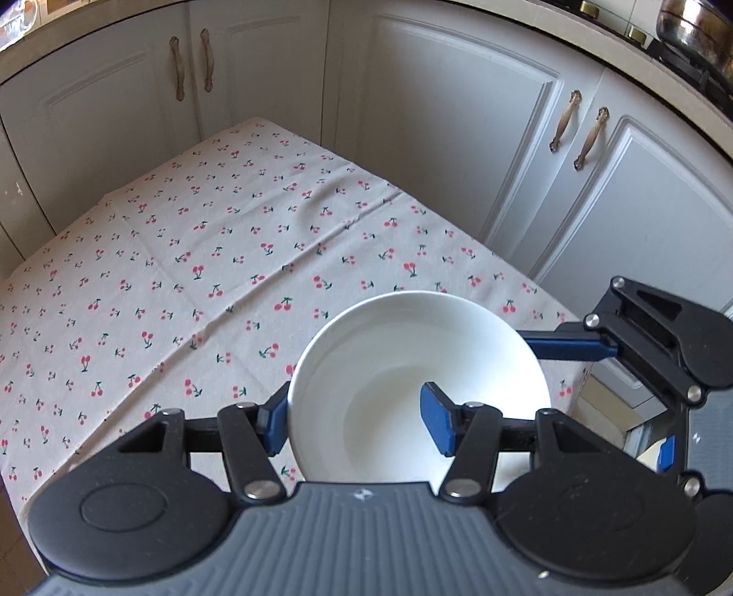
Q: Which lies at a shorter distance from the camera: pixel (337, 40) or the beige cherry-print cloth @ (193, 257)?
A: beige cherry-print cloth @ (193, 257)
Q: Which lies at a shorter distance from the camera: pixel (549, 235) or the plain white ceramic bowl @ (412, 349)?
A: plain white ceramic bowl @ (412, 349)
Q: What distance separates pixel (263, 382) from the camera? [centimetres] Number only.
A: 26.3
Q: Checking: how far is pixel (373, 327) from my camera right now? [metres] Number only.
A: 0.155
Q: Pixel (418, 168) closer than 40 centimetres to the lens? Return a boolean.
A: False
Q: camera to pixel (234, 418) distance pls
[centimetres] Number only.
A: 9.2
